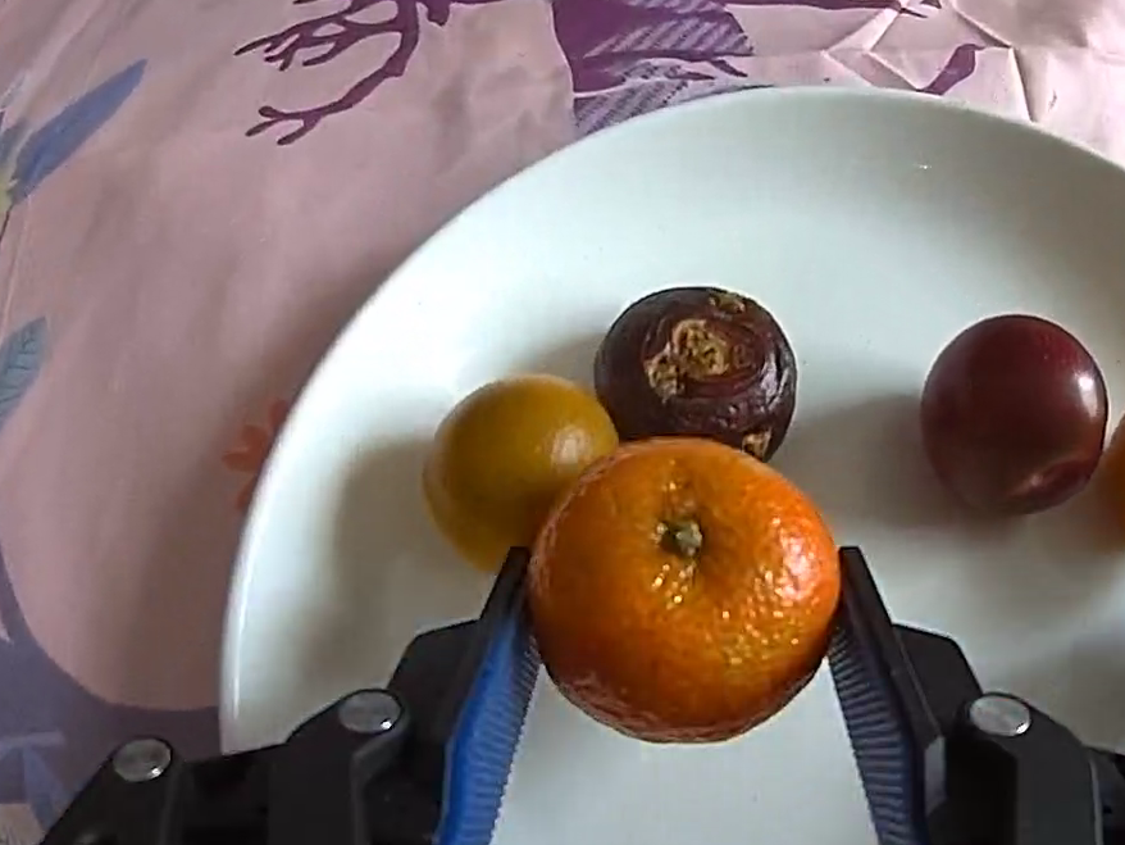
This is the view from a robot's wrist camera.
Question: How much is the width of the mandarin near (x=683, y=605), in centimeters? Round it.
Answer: 4 cm

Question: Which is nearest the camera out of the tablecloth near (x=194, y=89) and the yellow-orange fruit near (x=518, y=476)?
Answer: The yellow-orange fruit

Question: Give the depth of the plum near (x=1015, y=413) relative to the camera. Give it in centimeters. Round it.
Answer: 13 cm

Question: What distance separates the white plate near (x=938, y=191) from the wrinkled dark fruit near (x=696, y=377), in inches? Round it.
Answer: 3 in

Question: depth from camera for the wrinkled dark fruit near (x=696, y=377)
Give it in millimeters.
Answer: 147 mm

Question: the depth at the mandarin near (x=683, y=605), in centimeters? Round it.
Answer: 9 cm

